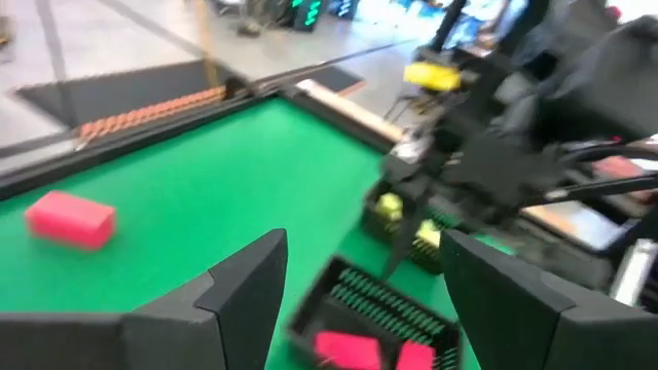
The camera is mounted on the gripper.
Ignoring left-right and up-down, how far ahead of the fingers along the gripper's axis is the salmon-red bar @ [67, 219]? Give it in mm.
189

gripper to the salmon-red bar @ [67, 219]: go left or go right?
left

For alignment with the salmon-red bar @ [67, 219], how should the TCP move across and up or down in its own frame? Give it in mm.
264 to the left, then 80 down

